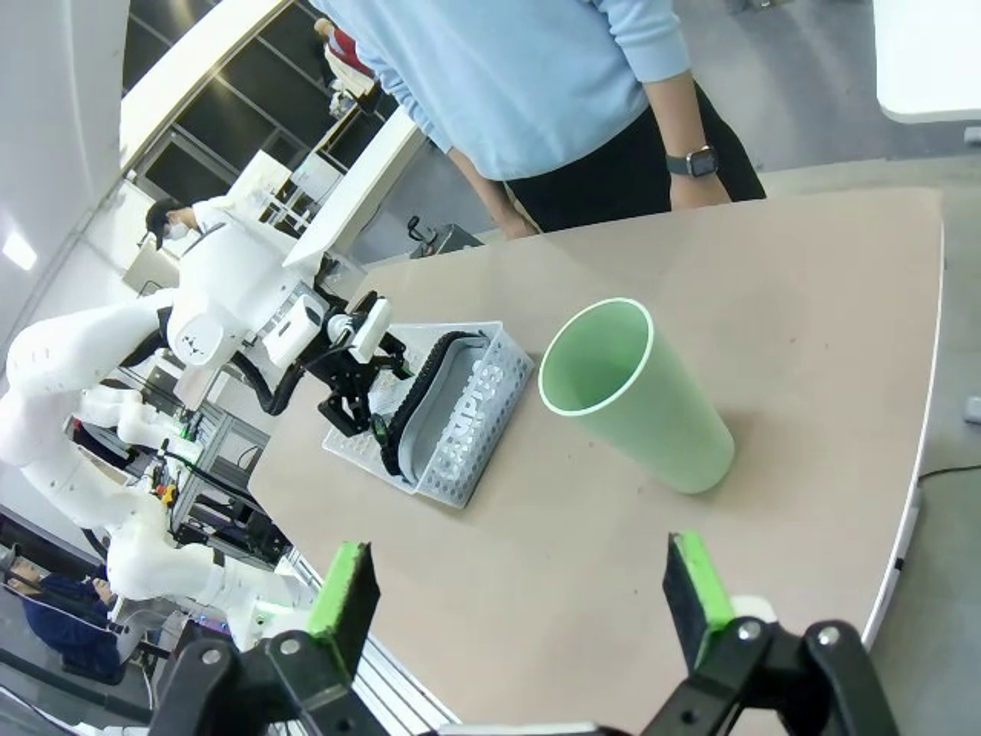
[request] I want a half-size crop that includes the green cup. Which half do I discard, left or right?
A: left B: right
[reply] A
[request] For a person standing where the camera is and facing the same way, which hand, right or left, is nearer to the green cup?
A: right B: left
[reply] A
